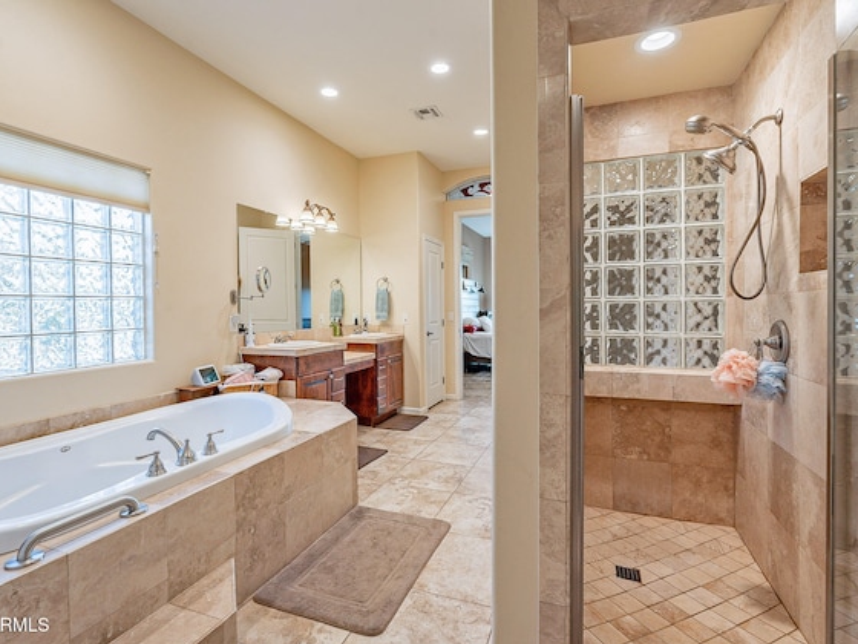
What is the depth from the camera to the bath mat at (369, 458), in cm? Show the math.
Edges: (357, 451), (387, 451)
Real span across the line of sight ≈ 25.7 cm
Apparent span = 387 − 357 = 30 px
Focal length ≈ 420 px
Depth = focal length × real span / apparent span = 420 × 25.7 / 30 = 359.8 cm
